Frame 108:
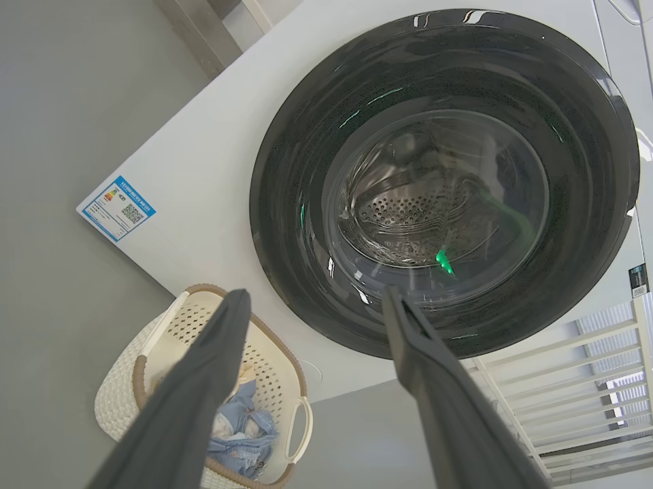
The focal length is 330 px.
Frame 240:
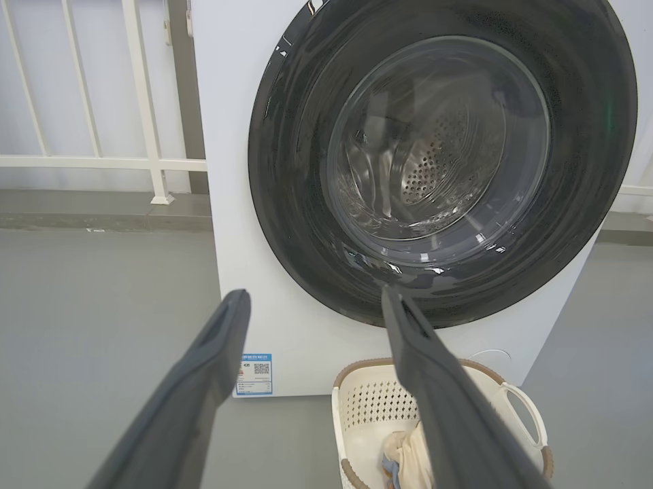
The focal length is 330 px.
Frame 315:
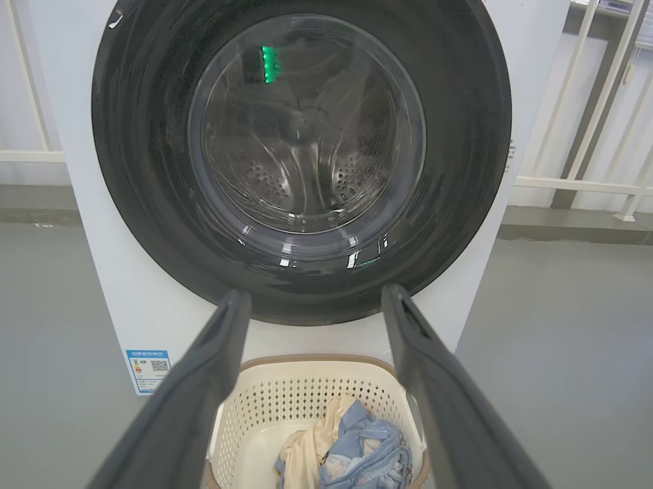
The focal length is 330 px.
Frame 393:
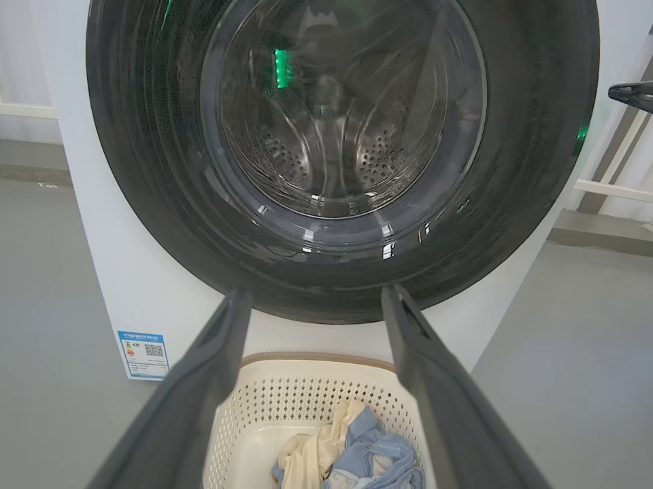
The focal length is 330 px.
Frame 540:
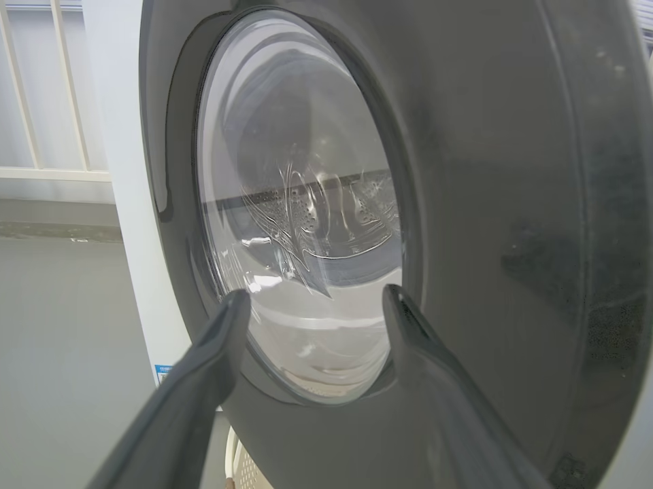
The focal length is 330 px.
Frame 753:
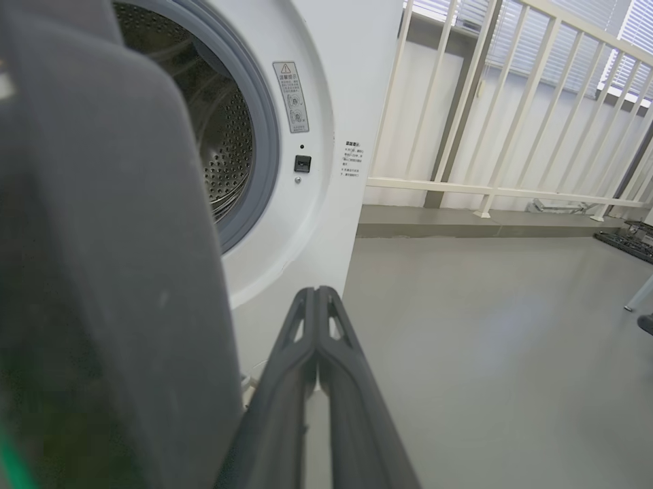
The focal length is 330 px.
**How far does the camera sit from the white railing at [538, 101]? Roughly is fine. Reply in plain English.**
1418 millimetres from the camera.

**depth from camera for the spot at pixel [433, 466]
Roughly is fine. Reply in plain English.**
The camera is 550 millimetres from the spot at pixel [433, 466].

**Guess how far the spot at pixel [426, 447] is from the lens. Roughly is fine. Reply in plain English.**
Around 580 millimetres.

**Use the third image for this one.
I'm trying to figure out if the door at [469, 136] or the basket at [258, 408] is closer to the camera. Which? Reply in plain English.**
That's the door.

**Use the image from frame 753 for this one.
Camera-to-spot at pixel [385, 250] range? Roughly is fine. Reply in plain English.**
Its depth is about 1333 millimetres.

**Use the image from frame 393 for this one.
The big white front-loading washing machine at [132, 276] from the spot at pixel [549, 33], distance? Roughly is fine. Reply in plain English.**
Approximately 509 millimetres.

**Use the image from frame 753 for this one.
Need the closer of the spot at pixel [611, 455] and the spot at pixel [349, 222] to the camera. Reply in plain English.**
Looks like the spot at pixel [349, 222].

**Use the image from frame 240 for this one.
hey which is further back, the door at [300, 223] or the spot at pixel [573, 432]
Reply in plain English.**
The spot at pixel [573, 432] lies farther out.

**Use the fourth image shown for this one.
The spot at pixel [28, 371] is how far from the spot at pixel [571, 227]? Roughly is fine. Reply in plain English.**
Close to 1615 millimetres.

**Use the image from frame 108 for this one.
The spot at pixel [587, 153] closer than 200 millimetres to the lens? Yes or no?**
No

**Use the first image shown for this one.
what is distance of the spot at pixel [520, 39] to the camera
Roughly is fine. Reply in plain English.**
I'd estimate 295 millimetres.

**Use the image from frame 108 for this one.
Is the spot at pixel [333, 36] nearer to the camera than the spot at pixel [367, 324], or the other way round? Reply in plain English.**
the spot at pixel [333, 36]

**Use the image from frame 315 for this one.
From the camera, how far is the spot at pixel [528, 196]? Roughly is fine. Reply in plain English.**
That's 1458 millimetres.

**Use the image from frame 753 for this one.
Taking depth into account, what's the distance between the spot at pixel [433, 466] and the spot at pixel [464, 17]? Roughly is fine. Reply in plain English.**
~1345 millimetres

